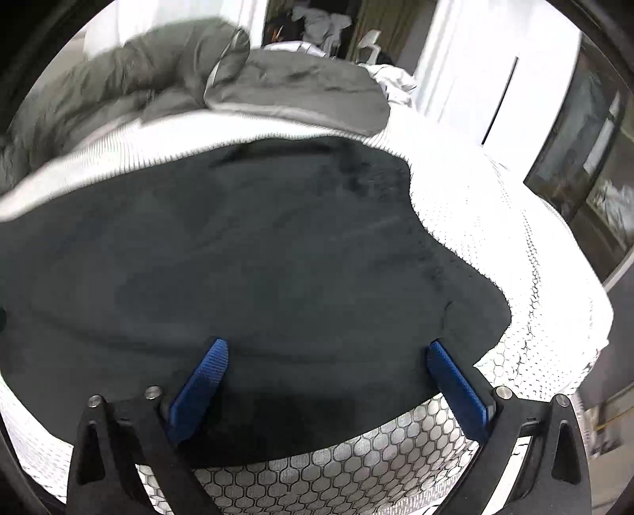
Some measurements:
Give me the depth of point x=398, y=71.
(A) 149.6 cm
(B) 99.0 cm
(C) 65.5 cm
B
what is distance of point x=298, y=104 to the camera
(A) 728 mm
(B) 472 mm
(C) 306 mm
B
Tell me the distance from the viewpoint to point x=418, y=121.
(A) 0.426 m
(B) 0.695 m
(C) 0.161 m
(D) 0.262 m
B
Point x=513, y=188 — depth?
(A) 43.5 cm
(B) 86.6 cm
A
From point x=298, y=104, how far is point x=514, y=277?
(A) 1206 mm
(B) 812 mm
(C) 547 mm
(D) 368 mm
C
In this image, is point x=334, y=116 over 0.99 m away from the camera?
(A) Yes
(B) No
B
